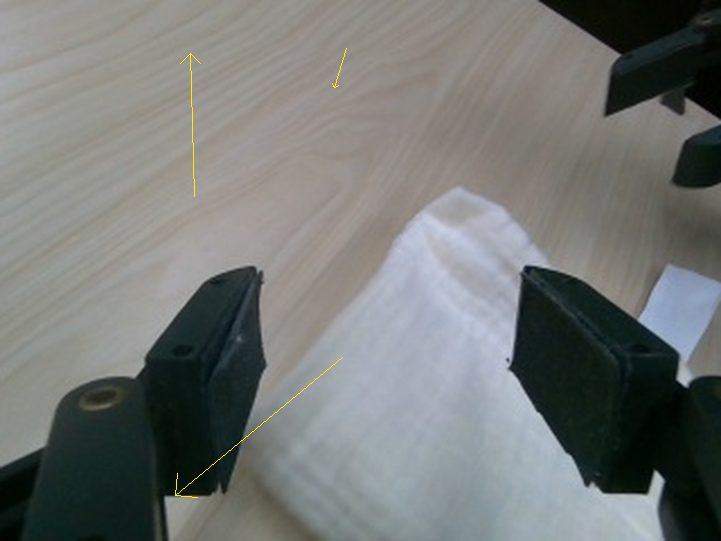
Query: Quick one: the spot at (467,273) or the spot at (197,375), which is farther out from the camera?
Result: the spot at (467,273)
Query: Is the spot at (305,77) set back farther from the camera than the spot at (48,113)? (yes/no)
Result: yes
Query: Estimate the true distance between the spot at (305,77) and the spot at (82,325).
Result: about 6.8 in
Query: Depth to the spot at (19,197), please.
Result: about 6.8 in
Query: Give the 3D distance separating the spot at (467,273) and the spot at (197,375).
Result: about 6.4 in
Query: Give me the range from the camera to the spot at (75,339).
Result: about 6.1 in
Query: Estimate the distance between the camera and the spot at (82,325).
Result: about 6.2 in
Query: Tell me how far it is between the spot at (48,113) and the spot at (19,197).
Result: about 1.8 in
